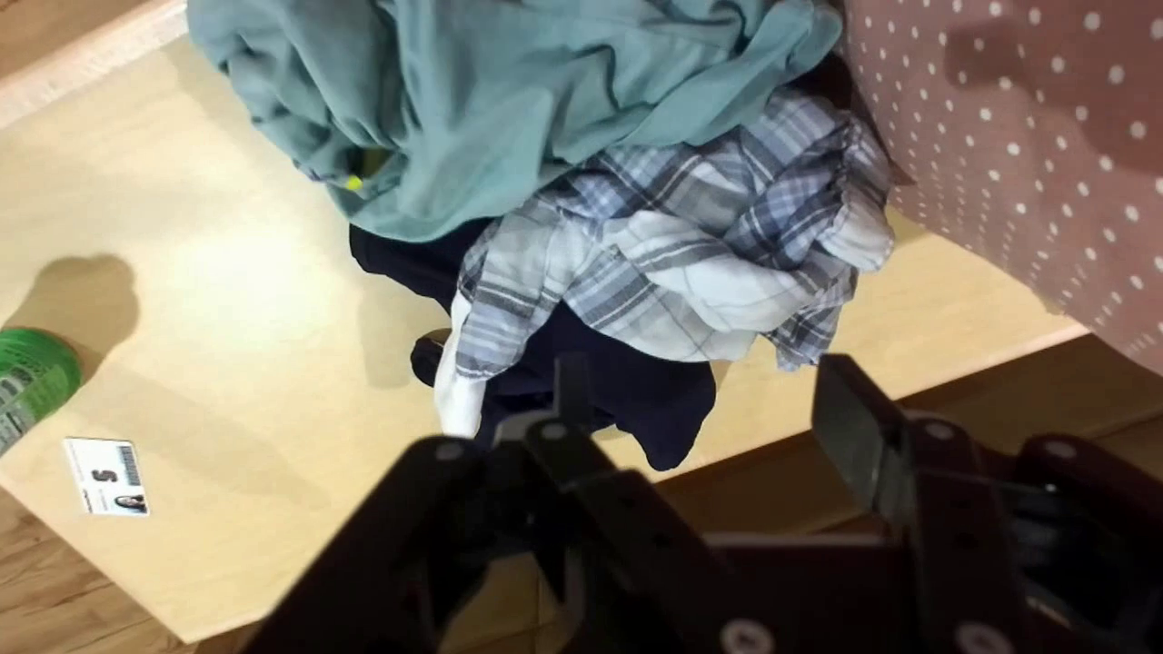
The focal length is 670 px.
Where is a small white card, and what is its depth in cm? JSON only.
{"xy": [103, 460], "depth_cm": 56.3}
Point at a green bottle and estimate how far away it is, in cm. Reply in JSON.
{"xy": [38, 360], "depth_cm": 47.8}
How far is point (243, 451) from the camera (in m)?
0.57
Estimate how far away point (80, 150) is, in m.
0.44
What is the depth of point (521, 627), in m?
0.92
